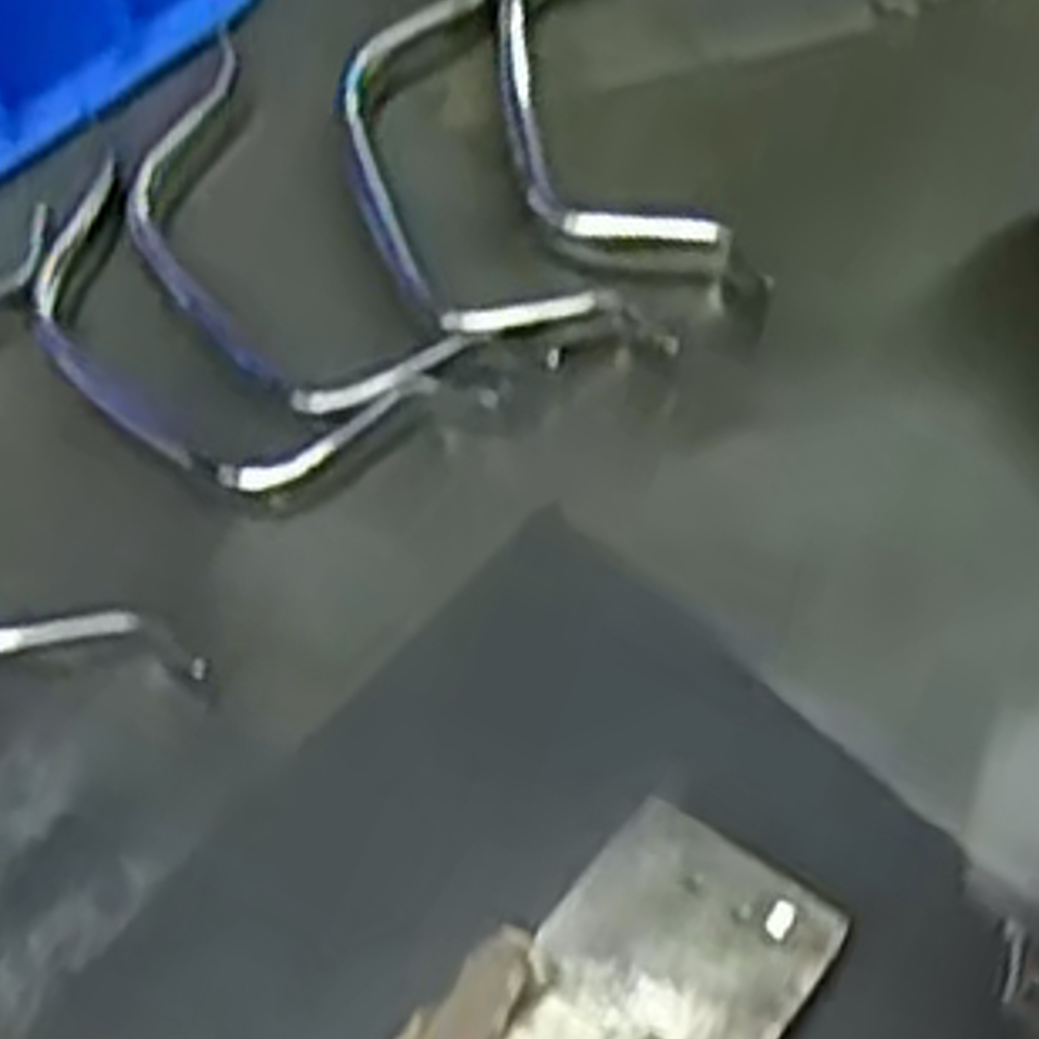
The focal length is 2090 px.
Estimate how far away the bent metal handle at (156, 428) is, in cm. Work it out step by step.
Endpoints: (49, 237), (367, 457)
Real size: about 9.1 cm
Size in the image = sqrt((367 - 49)^2 + (457 - 237)^2) = 387 px
Depth = focal length * real size / size in the image = 2090 * 9.1 / 387 = 49.1 cm
